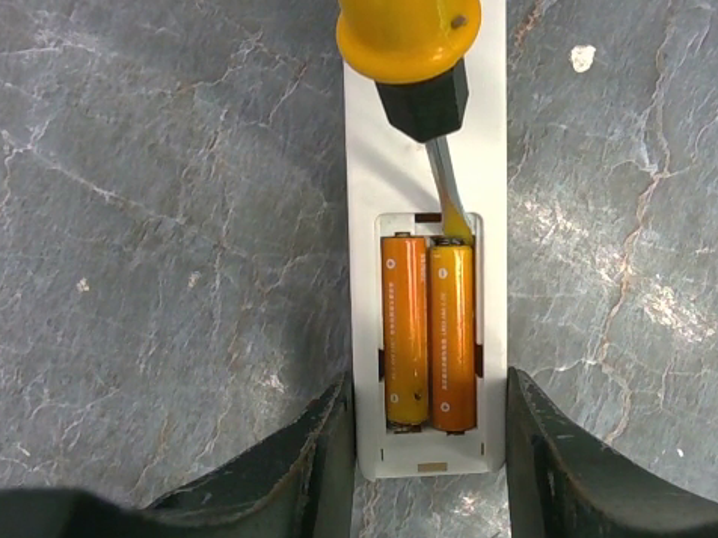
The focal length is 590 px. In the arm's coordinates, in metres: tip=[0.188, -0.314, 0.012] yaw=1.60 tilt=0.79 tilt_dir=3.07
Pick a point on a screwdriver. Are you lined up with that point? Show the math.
Screwdriver: pixel (405, 11)
Spot straight below the gripper: (432, 389)
Offset right in the image ≈ -0.009 m
Offset up in the image ≈ 0.061 m
Image right, in the arm's axes = (cos(yaw), sin(yaw)) = (cos(1.60), sin(1.60)) = (-0.029, 1.000)
Image up, in the arm's axes = (-sin(yaw), cos(yaw)) = (-1.000, -0.029)
Move = offset right × image right + offset up × image up = -0.009 × (-0.029, 1.000) + 0.061 × (-1.000, -0.029) = (-0.061, -0.011) m
Goal = tip + move = (0.188, -0.314) + (-0.061, -0.011) = (0.127, -0.325) m
Length of the move = √((-0.061)² + (-0.011)²) = 0.062 m
Lined up (within 0.02 m)? 0.062 ≥ 0.02, so no
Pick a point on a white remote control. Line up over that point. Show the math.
White remote control: pixel (429, 454)
Spot straight below the gripper: (432, 389)
Offset right in the image ≈ -0.002 m
Offset up in the image ≈ -0.013 m
Image right, in the arm's axes = (cos(yaw), sin(yaw)) = (cos(1.60), sin(1.60)) = (-0.029, 1.000)
Image up, in the arm's axes = (-sin(yaw), cos(yaw)) = (-1.000, -0.029)
Move = offset right × image right + offset up × image up = -0.002 × (-0.029, 1.000) + (-0.013) × (-1.000, -0.029) = (0.013, -0.002) m
Goal = tip + move = (0.188, -0.314) + (0.013, -0.002) = (0.201, -0.316) m
Length of the move = √(0.013² + (-0.002)²) = 0.013 m
Already lined up (within 0.02 m)? 0.013 < 0.02, so yes
